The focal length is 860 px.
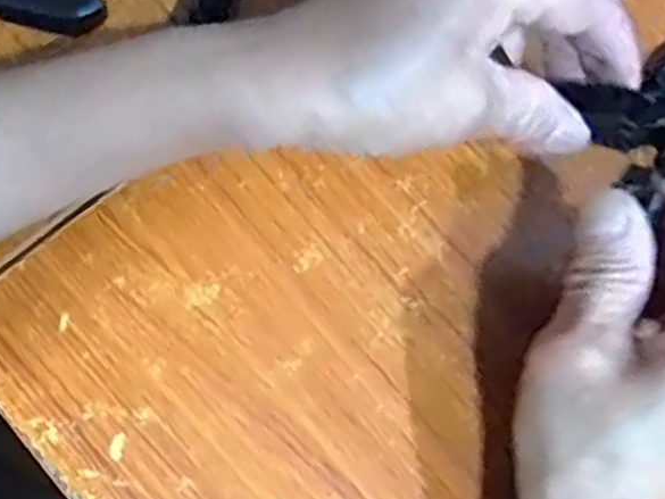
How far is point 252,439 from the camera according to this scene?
31.9 cm

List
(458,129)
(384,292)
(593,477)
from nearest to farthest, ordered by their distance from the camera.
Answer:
(593,477)
(458,129)
(384,292)

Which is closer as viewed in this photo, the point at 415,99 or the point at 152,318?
the point at 415,99

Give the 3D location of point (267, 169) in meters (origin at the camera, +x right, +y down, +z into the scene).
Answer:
(-0.028, -0.032, 0.353)

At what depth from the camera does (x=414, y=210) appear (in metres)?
0.362

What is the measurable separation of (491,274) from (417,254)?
0.030m

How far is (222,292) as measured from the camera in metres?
0.335

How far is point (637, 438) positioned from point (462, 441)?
0.263 ft

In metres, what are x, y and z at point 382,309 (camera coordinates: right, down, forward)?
(0.018, 0.024, 0.346)

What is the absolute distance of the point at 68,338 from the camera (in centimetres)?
31.7

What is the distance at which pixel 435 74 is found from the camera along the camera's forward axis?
0.291 m

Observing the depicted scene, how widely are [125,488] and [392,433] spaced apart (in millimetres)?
104

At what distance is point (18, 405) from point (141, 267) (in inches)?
2.81

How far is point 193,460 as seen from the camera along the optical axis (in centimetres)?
31.2

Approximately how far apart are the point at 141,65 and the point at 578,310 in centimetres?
16.1

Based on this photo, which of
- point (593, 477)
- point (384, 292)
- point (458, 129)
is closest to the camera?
point (593, 477)

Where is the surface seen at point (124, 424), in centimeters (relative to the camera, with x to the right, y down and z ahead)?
(-7.8, 6.6, 31.1)

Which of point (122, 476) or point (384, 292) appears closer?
point (122, 476)

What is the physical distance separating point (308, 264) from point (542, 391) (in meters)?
0.106

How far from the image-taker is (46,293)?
319 millimetres

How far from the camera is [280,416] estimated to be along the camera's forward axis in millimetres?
324

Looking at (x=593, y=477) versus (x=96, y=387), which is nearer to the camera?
(x=593, y=477)

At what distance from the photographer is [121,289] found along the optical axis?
326 mm
